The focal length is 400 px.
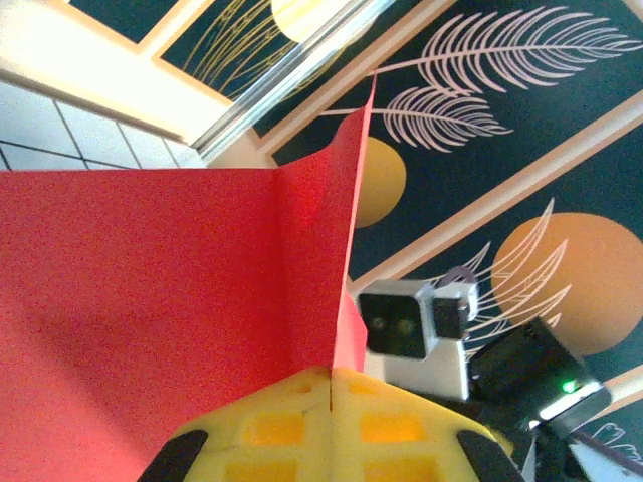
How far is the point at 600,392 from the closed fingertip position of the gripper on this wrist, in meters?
0.243

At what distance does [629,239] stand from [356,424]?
2.400 feet

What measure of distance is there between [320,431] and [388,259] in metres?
0.687

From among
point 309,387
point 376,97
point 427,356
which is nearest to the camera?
point 309,387

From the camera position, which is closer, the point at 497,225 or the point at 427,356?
the point at 427,356

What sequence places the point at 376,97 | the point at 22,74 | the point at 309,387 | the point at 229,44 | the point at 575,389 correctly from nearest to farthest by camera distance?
the point at 309,387
the point at 575,389
the point at 22,74
the point at 229,44
the point at 376,97

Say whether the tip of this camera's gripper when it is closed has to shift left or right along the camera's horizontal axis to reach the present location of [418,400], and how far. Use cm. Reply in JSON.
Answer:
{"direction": "right", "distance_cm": 1.7}

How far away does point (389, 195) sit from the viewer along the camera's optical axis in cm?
74.1

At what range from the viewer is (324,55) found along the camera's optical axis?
2.499ft

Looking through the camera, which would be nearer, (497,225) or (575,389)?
(575,389)

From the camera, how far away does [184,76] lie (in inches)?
26.10

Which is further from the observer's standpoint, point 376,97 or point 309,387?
point 376,97

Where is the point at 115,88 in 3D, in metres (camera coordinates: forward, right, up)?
(0.598, -0.311, 0.235)

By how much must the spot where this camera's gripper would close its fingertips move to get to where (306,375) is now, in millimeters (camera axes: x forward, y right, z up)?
(-8, -4, 6)

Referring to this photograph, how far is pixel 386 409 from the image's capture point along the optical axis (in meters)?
0.072

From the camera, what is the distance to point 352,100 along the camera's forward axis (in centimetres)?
76.4

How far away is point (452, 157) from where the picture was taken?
2.306ft

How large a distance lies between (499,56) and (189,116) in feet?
1.865

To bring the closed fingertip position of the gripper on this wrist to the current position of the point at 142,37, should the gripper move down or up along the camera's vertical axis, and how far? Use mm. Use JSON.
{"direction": "up", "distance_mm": 324}

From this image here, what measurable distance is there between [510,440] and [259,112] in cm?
76.0

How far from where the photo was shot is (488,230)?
0.684 meters

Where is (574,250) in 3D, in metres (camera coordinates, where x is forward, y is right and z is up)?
(0.642, 0.415, -0.012)

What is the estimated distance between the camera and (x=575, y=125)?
63.7 cm

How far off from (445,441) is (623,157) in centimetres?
73.8

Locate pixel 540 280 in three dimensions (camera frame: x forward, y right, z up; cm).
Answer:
(65.9, 36.8, -6.2)

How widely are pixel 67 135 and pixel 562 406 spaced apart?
58.9 cm

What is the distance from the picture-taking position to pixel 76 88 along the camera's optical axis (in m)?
0.558
